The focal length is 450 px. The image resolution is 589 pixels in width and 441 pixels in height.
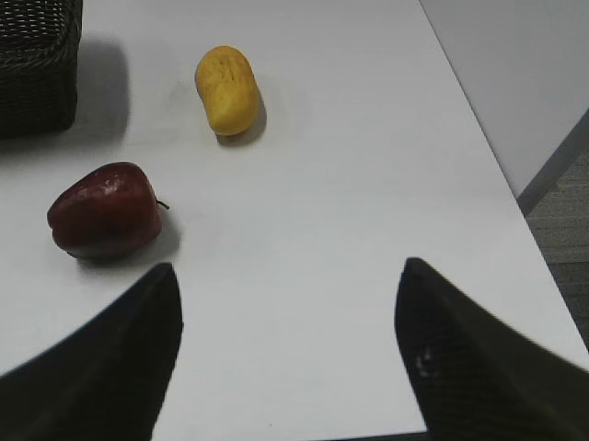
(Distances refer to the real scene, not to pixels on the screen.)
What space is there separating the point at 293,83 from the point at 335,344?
0.329 m

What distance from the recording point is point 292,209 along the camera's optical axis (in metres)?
0.430

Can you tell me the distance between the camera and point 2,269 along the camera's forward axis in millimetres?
389

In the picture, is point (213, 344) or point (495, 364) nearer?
point (495, 364)

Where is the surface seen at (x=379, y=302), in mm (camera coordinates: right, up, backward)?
(68, -81, -370)

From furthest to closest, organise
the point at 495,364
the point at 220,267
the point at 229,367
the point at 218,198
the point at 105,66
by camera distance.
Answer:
the point at 105,66
the point at 218,198
the point at 220,267
the point at 229,367
the point at 495,364

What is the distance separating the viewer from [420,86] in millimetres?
549

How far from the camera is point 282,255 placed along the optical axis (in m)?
0.399

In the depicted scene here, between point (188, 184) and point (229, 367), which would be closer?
point (229, 367)

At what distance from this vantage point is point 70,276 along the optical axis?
38.6 centimetres

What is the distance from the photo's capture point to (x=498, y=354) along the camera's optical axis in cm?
7.8

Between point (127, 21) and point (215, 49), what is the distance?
0.624ft

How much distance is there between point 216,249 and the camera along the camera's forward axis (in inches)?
15.88

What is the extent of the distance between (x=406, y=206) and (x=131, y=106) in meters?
0.326

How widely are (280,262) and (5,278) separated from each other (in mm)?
232

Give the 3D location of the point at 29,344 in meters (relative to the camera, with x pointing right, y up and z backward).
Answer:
(-0.204, -0.108, -0.348)

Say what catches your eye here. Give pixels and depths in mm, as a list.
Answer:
- red apple (102,210): 350 mm
- mango (228,89): 464 mm

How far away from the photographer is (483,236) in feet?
1.351
